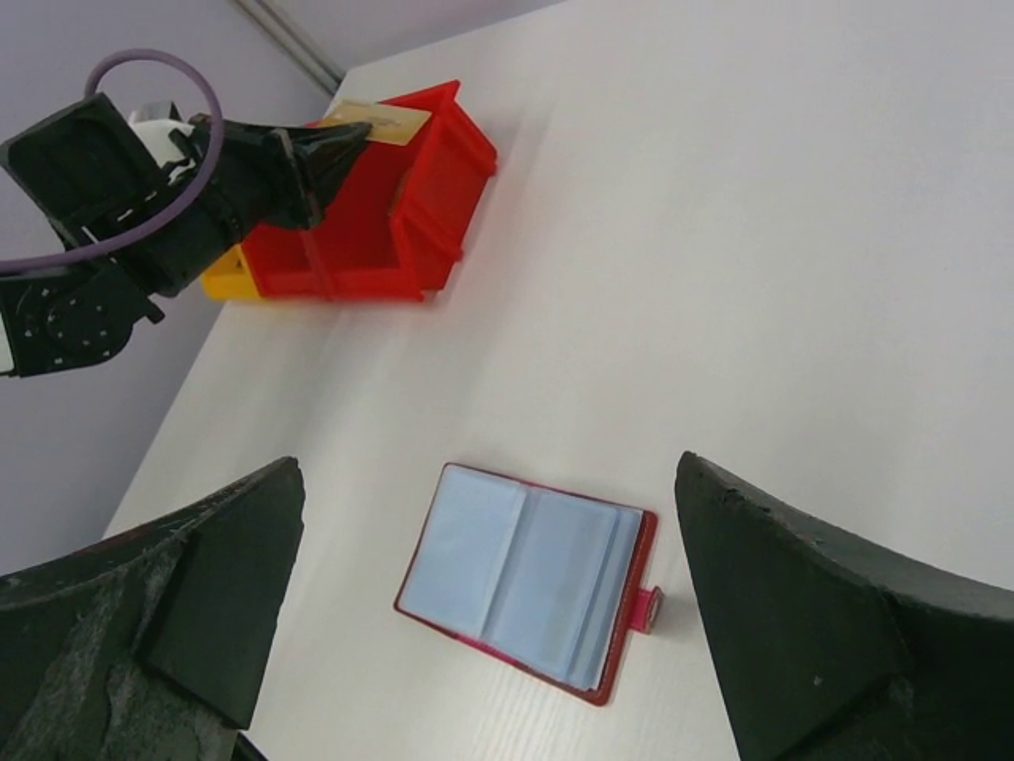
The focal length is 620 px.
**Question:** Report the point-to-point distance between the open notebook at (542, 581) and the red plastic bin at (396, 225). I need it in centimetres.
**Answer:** Around 28.2 centimeters.

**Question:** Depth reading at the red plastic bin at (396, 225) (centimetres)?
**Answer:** Around 47.3 centimeters.

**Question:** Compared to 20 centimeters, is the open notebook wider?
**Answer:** No.

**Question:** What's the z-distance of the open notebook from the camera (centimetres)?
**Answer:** Around 35.6 centimeters.

